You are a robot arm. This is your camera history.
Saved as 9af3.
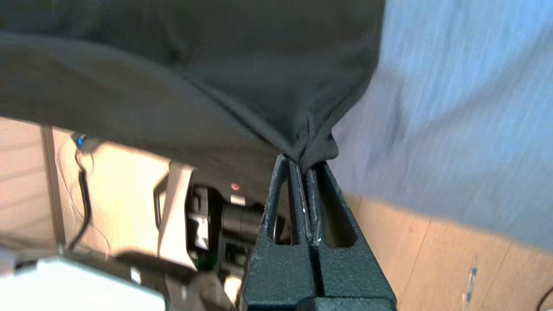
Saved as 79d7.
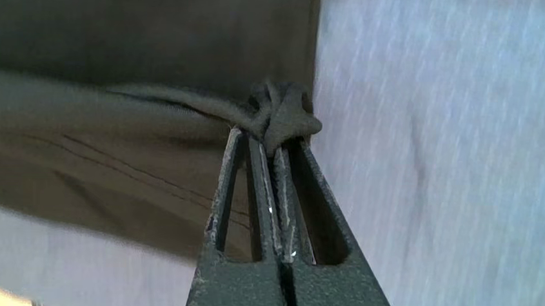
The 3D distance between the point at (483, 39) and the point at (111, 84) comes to 16.0cm.
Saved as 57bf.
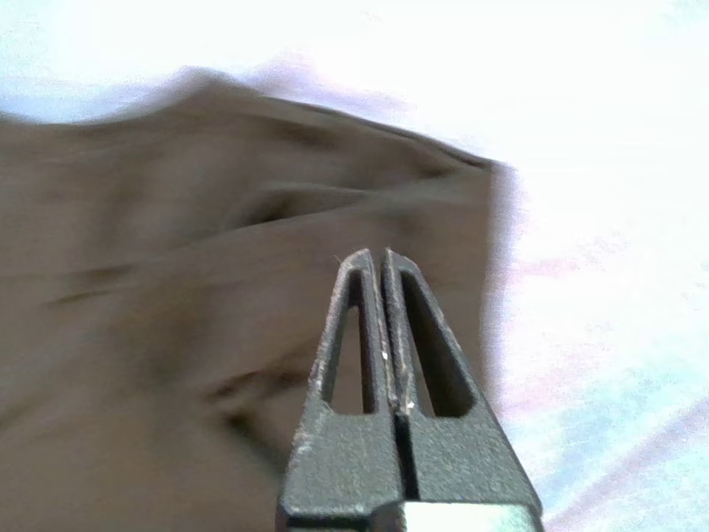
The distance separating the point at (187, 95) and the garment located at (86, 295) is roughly 11.3cm.
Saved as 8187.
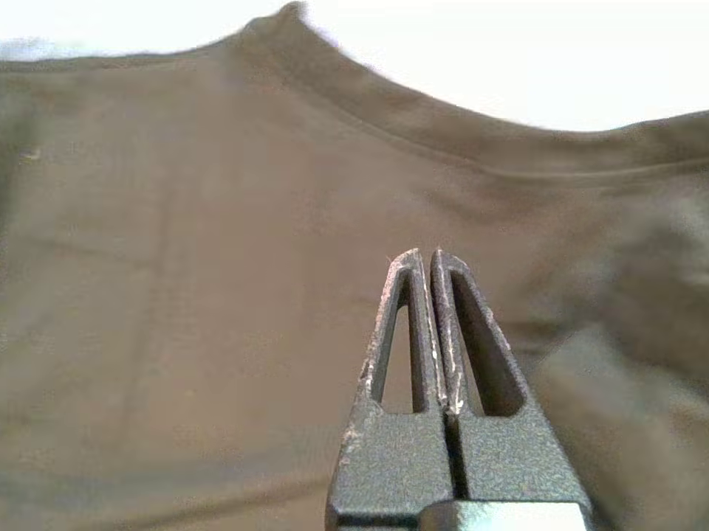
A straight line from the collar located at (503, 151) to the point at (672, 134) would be 6.3cm long.
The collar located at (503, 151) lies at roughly 18.7cm from the camera.
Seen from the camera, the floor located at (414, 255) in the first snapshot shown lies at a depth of 75.3cm.
